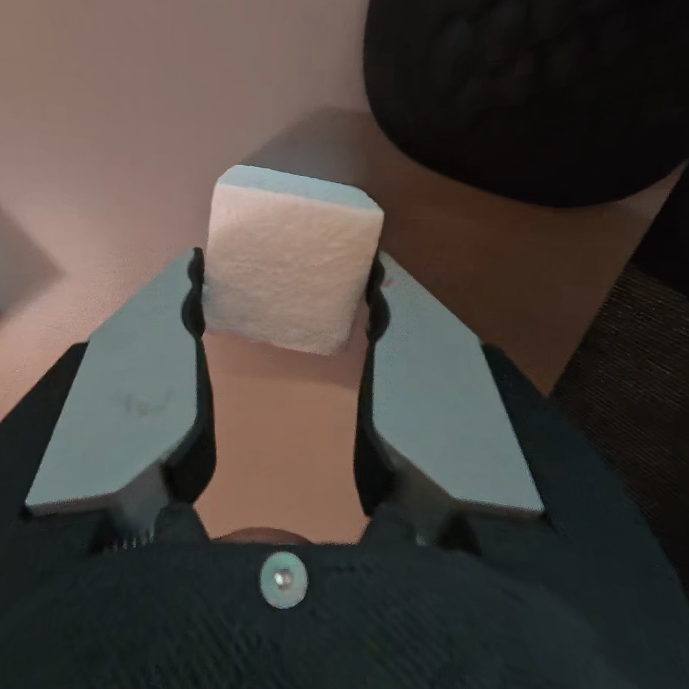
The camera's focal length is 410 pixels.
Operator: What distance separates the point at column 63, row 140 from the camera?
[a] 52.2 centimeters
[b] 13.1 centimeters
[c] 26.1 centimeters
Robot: b
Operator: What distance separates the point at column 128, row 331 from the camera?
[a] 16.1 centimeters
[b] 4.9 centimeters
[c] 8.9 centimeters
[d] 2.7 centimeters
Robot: c
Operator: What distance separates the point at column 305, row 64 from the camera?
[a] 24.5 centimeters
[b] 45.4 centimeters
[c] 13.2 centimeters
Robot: c
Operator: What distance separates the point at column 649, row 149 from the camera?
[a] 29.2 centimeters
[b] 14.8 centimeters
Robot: b
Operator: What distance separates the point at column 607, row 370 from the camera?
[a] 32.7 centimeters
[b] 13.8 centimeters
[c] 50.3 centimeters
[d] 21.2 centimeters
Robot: d
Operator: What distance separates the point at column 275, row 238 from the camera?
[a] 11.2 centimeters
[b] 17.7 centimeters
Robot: a
